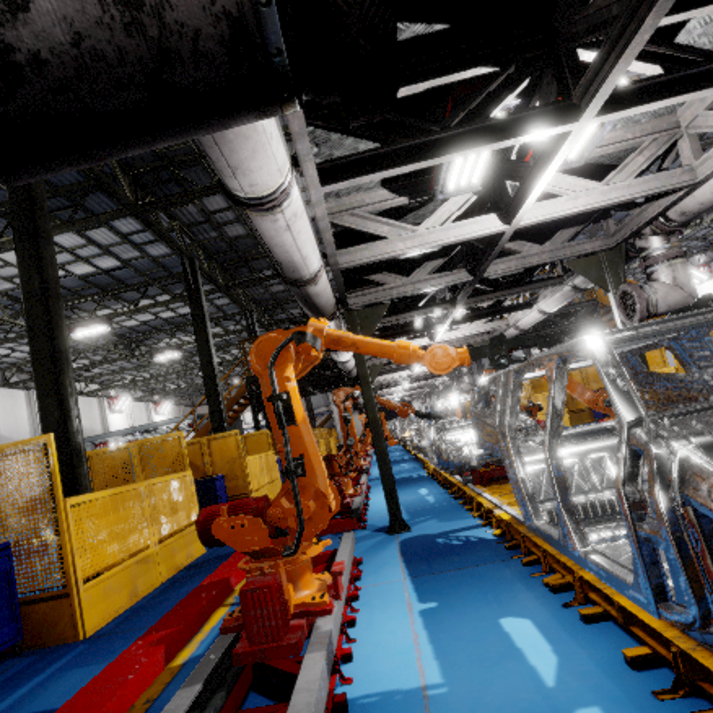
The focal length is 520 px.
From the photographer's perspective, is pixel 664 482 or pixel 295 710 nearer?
pixel 664 482

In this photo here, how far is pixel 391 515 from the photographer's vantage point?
7612mm

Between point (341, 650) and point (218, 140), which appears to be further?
point (341, 650)

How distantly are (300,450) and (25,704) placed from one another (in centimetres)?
306

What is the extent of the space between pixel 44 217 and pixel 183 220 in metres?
8.41

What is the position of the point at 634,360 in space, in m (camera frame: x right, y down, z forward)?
(2.81, 0.06, 5.55)

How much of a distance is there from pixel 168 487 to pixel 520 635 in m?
6.40

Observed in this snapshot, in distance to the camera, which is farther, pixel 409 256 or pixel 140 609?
pixel 409 256

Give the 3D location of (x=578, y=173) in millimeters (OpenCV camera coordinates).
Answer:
(2823, -2339, 7015)

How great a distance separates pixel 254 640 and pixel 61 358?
20.5 ft

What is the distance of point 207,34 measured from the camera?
87 centimetres

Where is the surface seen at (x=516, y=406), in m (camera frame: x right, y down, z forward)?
(1.27, 0.41, 4.28)

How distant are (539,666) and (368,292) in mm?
5641

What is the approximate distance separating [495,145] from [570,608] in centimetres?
342

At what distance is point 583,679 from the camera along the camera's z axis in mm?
2876

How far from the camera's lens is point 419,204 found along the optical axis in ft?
22.2

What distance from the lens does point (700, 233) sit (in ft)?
114

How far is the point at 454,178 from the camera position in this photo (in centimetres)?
541

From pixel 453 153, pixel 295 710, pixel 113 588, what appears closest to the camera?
pixel 295 710

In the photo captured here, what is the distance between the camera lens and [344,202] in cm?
604

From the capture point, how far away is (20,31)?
0.82m

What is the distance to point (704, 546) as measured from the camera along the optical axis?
2062 millimetres

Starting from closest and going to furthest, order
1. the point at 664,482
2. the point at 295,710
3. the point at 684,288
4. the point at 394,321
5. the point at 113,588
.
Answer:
the point at 664,482 → the point at 295,710 → the point at 113,588 → the point at 684,288 → the point at 394,321
